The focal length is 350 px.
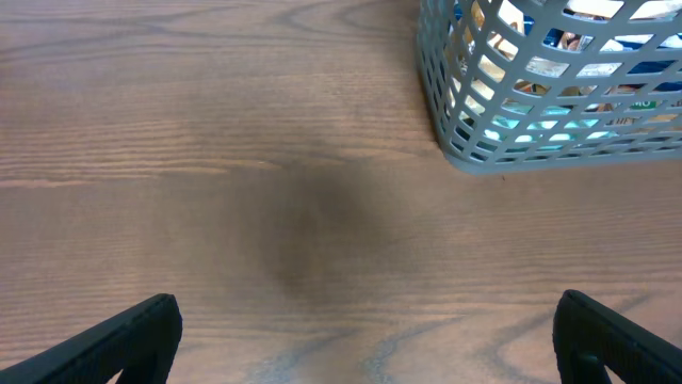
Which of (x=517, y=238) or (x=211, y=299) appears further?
(x=517, y=238)

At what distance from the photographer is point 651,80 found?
0.241 m

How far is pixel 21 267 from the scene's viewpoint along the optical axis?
346mm

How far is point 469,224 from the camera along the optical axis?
14.81 inches

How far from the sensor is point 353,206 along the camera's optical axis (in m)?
0.383

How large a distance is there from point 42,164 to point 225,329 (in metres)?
0.296

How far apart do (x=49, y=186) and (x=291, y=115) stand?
28.5 centimetres

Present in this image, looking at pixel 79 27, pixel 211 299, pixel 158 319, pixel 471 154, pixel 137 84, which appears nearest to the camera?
pixel 158 319

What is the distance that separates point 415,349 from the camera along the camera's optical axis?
0.322 m

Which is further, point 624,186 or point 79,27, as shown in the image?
point 79,27

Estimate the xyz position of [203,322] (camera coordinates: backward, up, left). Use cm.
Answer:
(-32.8, -12.4, 13.3)

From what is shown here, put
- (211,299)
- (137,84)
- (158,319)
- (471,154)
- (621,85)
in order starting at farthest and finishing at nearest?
(137,84), (471,154), (211,299), (621,85), (158,319)

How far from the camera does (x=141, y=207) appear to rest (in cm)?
37.7

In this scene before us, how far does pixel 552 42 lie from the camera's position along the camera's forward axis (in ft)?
0.758

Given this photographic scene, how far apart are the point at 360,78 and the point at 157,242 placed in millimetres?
317

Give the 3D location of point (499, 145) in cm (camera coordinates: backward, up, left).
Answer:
(-32.5, 4.4, -14.7)

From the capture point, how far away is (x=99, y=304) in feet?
1.091

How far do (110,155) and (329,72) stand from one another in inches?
11.39

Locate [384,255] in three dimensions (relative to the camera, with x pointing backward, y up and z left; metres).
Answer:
(-0.360, -0.065, -0.043)

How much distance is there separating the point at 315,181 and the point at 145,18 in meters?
0.373

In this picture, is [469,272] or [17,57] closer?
[469,272]

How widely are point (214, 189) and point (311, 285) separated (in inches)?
6.07

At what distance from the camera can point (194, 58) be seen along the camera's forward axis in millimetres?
473
